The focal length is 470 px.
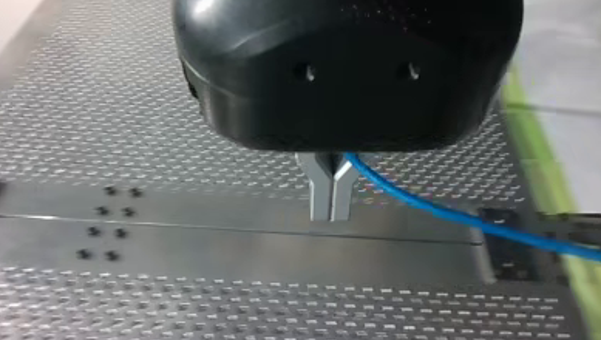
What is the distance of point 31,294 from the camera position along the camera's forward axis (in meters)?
0.470

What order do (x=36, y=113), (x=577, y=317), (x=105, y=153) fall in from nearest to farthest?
1. (x=577, y=317)
2. (x=105, y=153)
3. (x=36, y=113)

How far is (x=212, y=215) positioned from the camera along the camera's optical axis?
0.552 m

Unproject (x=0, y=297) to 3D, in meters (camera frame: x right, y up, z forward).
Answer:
(-0.301, -0.128, 0.465)

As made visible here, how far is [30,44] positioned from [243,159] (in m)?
0.434

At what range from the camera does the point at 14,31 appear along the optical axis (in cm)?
79.5

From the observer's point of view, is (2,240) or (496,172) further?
(496,172)

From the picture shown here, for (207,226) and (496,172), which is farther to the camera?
(496,172)

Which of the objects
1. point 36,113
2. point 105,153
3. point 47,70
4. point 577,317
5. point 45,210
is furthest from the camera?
point 47,70

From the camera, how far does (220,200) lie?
1.867 feet

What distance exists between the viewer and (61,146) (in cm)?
61.4

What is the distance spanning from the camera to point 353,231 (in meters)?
0.550

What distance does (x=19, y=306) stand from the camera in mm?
459

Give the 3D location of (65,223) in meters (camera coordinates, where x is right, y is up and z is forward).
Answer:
(-0.267, -0.061, 0.531)

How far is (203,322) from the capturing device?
0.462m

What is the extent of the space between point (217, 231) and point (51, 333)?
191 millimetres

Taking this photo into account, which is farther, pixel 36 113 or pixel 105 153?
pixel 36 113

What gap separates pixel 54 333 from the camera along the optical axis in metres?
0.444

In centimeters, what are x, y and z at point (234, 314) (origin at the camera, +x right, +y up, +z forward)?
(-6.7, -14.6, 47.0)

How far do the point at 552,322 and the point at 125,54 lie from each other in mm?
697

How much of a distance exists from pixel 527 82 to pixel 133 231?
0.646 metres

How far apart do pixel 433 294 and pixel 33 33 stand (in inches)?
29.30

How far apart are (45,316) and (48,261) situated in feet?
0.210
